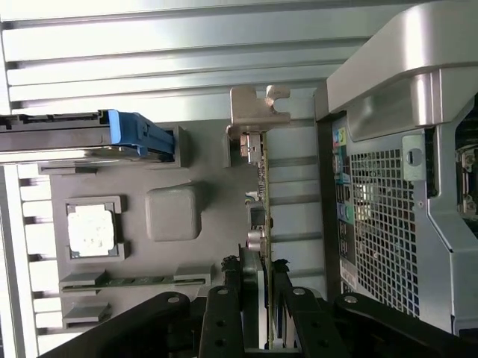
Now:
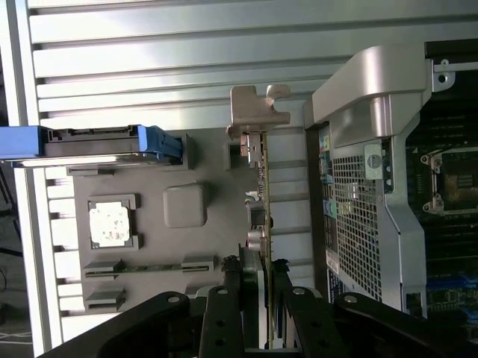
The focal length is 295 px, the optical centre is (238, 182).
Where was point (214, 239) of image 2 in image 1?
[212, 247]
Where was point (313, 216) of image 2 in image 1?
[325, 221]
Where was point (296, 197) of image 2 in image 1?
[305, 199]
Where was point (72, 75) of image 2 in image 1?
[49, 59]
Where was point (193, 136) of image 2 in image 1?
[187, 128]
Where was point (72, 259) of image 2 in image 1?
[49, 269]
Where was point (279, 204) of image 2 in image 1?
[284, 207]
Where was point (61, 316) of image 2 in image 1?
[38, 334]
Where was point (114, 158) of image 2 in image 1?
[83, 153]
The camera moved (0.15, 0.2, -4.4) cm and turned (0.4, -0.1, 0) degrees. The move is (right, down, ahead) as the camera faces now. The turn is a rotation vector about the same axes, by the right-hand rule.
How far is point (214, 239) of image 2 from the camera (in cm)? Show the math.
In image 1: (212, 247)
Lens distortion: small
Corrected for the turn = (212, 247) rotated by (-0.4, 0.1, 0) degrees = (212, 249)
Shift in y = 249 - 239 = 10 px
Pixels from centre = 249 - 182 = 67 px
Depth = (focal length × move down - pixels from centre × move ahead) / shift = (295 × 0.2 - 67 × (-4.4)) / 10 = (59 - (-294.8)) / 10 = 353.8 / 10 = 35.4 cm
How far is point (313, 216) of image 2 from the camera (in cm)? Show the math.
In image 1: (325, 221)
Lens distortion: small
Corrected for the turn = (325, 221) rotated by (-0.4, 0.1, 0) degrees = (326, 223)
Shift in x = 326 - 313 = 13 px
Pixels from centre = 326 - 238 = 88 px
Depth = (focal length × move right - pixels from centre × move ahead) / shift = (295 × 0.15 - 88 × (-4.4)) / 13 = (44.25 - (-387.2)) / 13 = 431.45 / 13 = 33.2 cm
